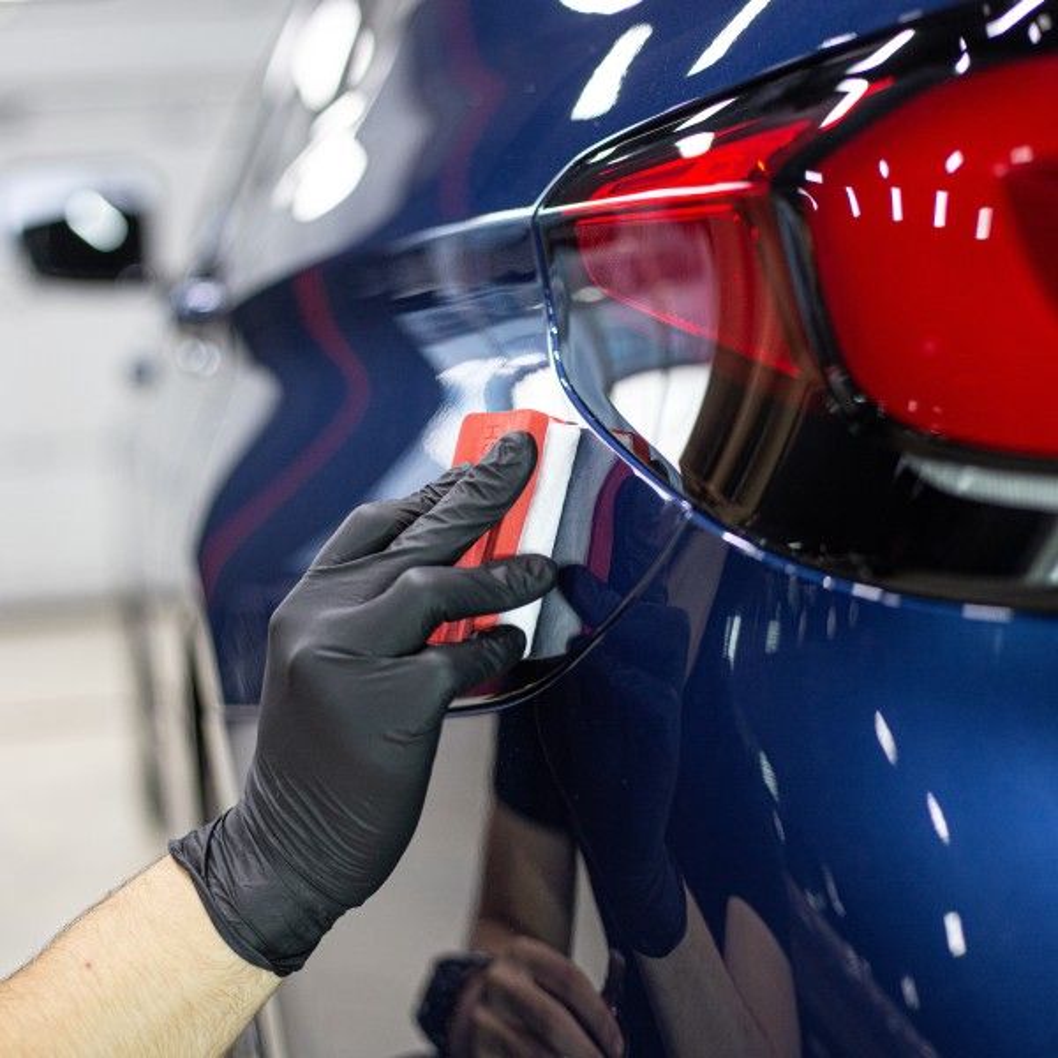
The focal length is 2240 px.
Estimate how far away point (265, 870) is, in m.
0.813
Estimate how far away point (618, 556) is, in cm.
66.4
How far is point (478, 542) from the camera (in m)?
0.742
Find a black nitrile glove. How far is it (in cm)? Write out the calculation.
Pixel: (360, 709)
Opposite edges: (238, 953), (514, 434)
Size in pixels = √((514 - 238)² + (953 - 434)²) = 588 px
Real size ≈ 20.0 cm
Distance = focal length × real size / size in pixels = 2240 × 20.0 / 588 = 76.2 cm
